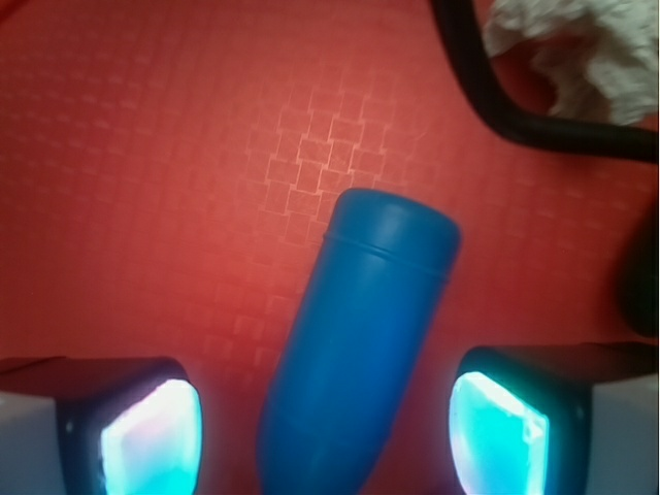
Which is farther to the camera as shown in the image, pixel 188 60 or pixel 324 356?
pixel 188 60

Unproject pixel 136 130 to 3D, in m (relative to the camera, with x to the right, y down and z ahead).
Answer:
(-0.060, -0.042, 0.113)

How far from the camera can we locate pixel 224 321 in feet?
0.354

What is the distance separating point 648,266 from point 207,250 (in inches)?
5.16

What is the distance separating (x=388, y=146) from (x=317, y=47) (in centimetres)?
4.1

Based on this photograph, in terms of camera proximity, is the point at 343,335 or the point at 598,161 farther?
the point at 598,161

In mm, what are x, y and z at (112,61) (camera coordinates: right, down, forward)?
(-72, -68, 115)

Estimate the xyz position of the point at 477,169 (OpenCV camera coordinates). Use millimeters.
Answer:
(51, -26, 104)

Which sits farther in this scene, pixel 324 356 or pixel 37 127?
pixel 37 127

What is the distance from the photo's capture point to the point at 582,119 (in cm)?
9.8

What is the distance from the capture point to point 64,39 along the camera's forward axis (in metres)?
0.117

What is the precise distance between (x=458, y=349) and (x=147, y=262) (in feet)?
0.336

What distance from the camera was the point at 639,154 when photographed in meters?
0.099

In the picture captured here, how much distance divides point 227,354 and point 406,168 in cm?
8.1

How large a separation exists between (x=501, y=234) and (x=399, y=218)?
0.046 m

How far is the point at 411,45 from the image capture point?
0.352 feet

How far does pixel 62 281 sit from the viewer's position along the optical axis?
0.112 m

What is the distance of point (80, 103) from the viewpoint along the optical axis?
0.377 ft

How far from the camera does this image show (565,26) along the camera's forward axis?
0.249ft

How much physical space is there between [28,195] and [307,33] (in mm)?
114

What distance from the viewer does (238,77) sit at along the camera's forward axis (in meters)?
0.111
